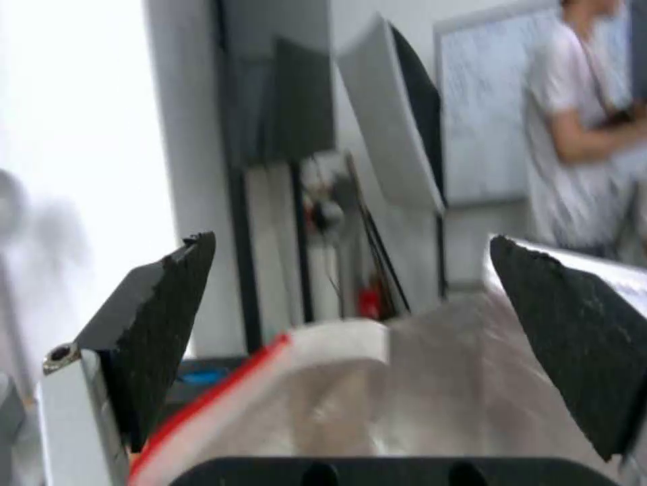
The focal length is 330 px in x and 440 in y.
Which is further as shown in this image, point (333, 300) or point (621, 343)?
point (333, 300)

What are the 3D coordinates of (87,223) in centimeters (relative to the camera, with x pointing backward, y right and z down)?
(-78.2, -56.9, -4.2)

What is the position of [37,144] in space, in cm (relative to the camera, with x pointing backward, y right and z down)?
(-77.9, -68.9, -18.4)

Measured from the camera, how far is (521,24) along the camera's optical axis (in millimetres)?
2154

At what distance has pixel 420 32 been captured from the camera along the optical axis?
2609mm

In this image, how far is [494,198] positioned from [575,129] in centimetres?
120.3

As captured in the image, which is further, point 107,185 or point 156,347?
point 107,185

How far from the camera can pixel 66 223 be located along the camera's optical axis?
0.799m

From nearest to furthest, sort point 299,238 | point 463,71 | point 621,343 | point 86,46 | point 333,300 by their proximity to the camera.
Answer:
point 621,343 < point 86,46 < point 299,238 < point 333,300 < point 463,71

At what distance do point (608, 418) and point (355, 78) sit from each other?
1674mm

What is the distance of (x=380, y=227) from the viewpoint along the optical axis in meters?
2.890

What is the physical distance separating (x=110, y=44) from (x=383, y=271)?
7.589ft

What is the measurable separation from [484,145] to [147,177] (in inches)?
91.60

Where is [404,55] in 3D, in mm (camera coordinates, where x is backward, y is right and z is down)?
(-1409, 334, -613)

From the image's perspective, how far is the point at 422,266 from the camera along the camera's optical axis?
2.864 metres

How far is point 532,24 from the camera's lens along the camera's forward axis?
2138mm

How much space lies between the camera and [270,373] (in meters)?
0.275

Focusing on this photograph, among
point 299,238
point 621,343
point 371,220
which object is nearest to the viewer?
point 621,343

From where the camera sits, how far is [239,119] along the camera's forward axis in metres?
0.738

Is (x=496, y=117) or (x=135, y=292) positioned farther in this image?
(x=496, y=117)

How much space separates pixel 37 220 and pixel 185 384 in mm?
528

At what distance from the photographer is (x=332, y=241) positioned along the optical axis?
6.289ft

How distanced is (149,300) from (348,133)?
106.69 inches
